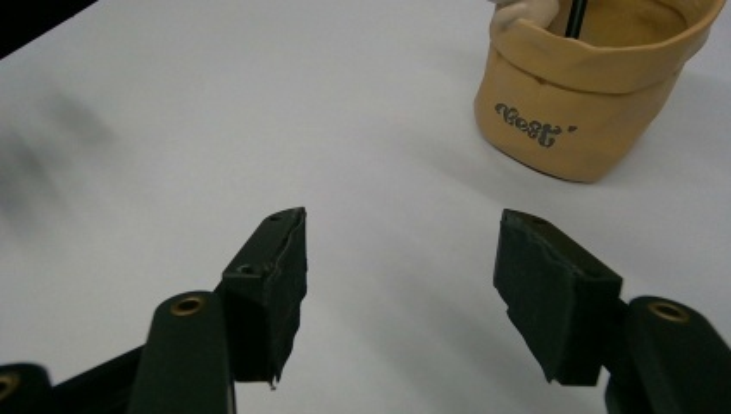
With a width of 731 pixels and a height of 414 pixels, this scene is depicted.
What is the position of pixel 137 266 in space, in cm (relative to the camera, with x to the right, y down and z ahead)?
(-13.5, 3.5, 22.1)

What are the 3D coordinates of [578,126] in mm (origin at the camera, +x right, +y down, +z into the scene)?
(89, -34, 154)

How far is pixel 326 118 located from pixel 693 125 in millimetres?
200

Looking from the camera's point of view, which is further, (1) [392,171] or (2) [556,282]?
(1) [392,171]

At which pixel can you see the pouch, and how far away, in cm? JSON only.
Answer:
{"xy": [585, 95], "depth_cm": 14.2}

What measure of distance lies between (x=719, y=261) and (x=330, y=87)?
228 mm

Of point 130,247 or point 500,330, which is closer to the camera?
point 500,330

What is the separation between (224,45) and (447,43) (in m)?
0.196

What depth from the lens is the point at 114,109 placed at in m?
0.317

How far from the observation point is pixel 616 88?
0.441ft

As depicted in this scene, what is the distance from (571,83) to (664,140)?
83 mm

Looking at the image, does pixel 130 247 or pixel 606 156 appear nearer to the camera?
pixel 606 156

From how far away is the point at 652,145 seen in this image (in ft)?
0.604

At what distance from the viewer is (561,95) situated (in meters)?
0.148

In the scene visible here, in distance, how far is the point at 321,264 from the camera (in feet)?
0.628

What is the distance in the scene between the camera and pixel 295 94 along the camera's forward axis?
0.267 m

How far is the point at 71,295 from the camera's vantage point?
0.221m

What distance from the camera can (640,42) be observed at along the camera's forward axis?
0.563 feet
